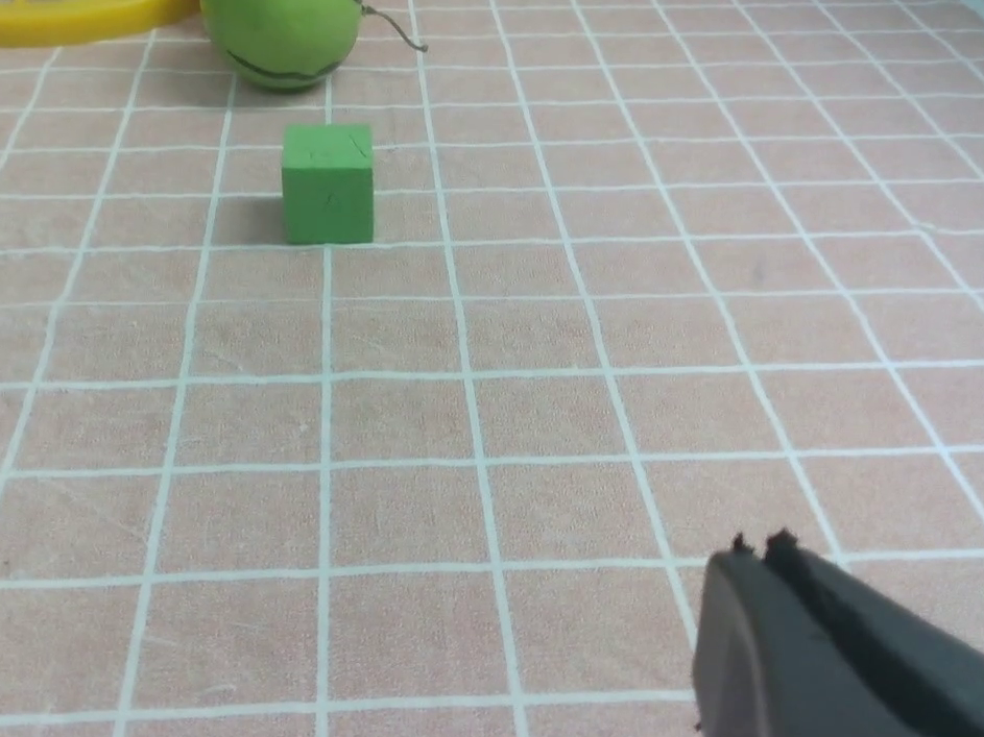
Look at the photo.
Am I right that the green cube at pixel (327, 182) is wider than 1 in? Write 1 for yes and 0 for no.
1
